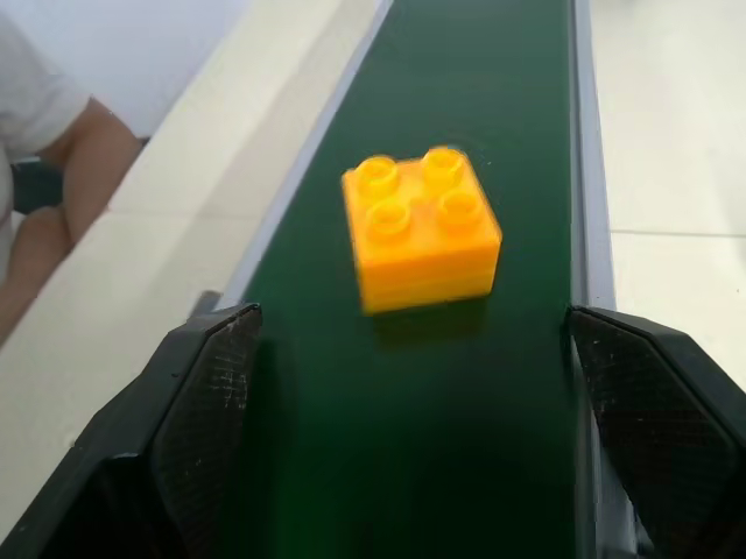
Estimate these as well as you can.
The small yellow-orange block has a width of 3.1 centimeters.
